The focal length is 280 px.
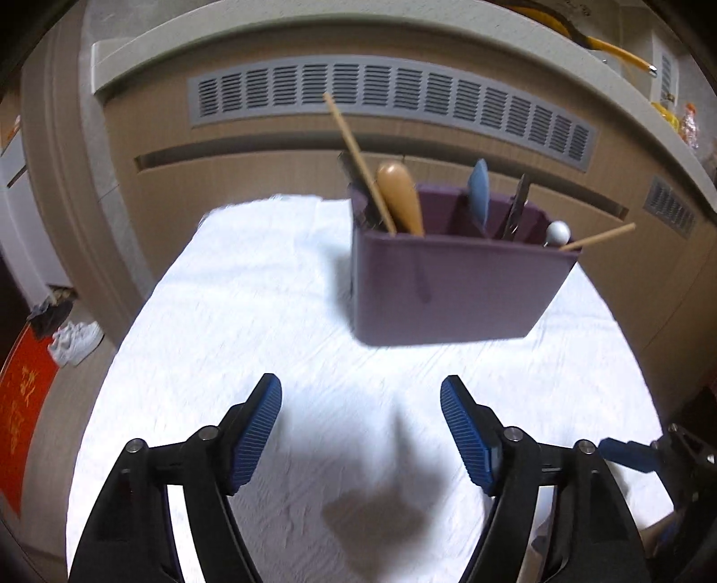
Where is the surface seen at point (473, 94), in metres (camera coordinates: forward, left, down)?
(0.249, -0.142, -0.258)

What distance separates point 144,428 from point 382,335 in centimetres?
20.9

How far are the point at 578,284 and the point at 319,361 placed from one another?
369 millimetres

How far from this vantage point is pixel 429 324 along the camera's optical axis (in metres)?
0.21

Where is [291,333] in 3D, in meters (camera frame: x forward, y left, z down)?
(0.229, 0.058, 0.026)

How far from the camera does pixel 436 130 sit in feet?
0.96

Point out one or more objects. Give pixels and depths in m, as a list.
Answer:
- wooden handle [400,197]: 0.198 m
- chopstick [358,162]: 0.186 m
- blue utensil [478,189]: 0.187 m
- purple utensil holder [453,287]: 0.180 m
- white-clothed table [246,314]: 0.239 m
- grey vent [395,98]: 0.267 m

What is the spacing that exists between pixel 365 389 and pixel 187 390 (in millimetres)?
141

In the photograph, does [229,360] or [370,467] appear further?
[229,360]

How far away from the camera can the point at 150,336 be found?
0.21 metres

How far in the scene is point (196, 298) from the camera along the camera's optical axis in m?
0.25

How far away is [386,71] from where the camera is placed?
9.57 inches

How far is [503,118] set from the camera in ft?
0.86

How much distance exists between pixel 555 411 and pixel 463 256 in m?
0.16

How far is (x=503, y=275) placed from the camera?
0.17m

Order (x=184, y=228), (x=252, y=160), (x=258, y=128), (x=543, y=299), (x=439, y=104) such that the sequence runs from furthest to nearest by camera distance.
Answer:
(x=184, y=228) > (x=252, y=160) > (x=258, y=128) > (x=439, y=104) > (x=543, y=299)

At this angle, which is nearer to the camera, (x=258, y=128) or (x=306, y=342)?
(x=306, y=342)

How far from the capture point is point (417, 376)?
8.08 inches
